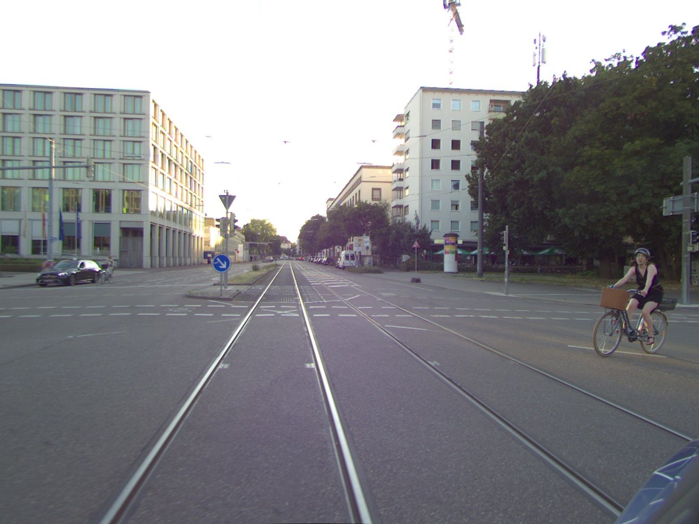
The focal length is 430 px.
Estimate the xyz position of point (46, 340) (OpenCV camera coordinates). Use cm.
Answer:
(-505, 127, 691)

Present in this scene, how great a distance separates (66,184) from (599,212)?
58.9m

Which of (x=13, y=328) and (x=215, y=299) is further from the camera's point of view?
(x=215, y=299)

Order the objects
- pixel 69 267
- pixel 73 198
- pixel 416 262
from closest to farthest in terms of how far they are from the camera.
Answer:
pixel 69 267
pixel 416 262
pixel 73 198

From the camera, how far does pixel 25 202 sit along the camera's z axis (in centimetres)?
5336

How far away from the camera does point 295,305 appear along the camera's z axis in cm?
1296

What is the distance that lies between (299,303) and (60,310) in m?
6.59

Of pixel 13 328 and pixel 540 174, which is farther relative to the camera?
pixel 540 174

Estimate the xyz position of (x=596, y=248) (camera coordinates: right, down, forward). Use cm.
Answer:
(1691, -88, 3106)

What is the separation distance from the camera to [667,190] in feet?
78.0

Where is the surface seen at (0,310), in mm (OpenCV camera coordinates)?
(-9283, 1255, 10943)

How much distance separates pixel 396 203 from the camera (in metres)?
69.9

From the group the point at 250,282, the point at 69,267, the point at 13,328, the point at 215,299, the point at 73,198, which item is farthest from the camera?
the point at 73,198

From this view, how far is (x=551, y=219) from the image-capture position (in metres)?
32.1

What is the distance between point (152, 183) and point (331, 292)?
48286 mm

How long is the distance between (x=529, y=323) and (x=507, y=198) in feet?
80.9

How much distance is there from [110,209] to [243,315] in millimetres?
53383

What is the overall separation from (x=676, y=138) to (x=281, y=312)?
26645 millimetres

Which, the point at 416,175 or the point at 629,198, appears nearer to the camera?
the point at 629,198

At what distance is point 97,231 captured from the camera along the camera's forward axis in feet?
180

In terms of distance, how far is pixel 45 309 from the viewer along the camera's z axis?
1109cm

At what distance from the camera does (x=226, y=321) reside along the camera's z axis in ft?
31.7

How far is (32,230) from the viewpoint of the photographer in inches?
2108
